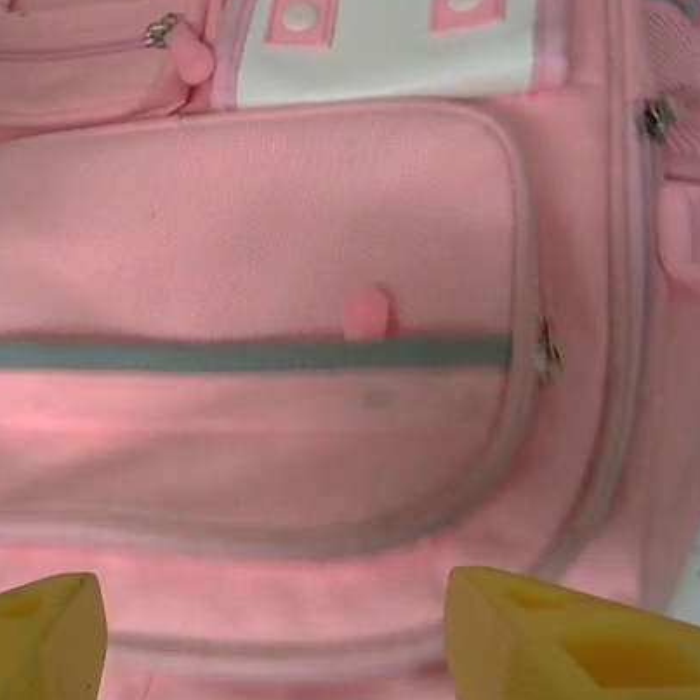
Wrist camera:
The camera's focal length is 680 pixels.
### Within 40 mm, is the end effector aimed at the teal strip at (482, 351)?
no

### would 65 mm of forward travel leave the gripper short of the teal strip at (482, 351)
yes

